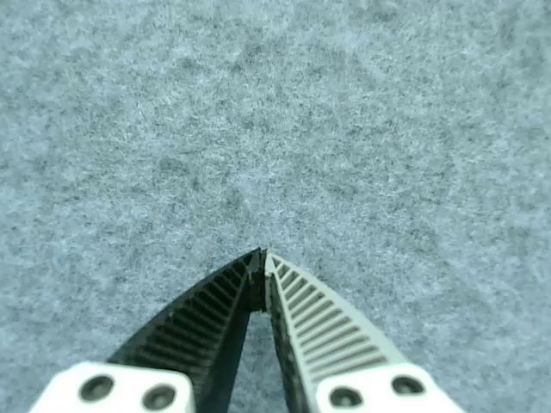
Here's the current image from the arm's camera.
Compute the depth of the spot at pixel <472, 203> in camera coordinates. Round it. Close to 14 centimeters.
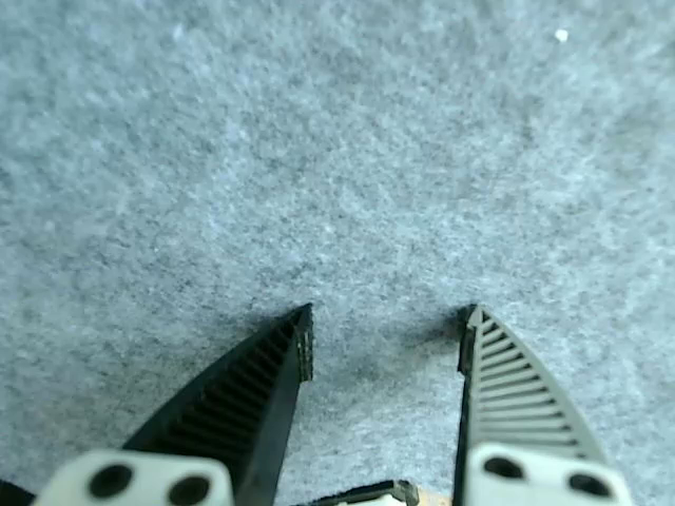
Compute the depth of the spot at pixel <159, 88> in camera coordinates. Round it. Close to 11 centimeters.
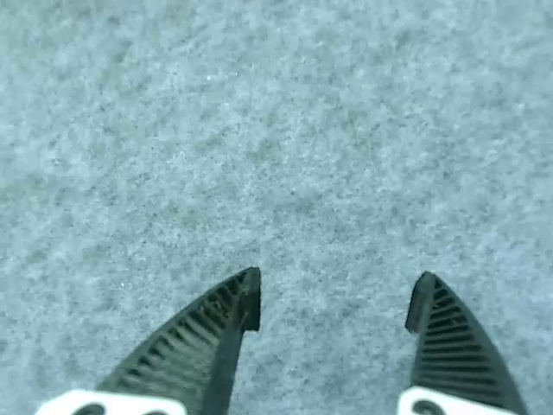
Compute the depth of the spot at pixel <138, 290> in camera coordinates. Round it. Close to 15 centimeters.
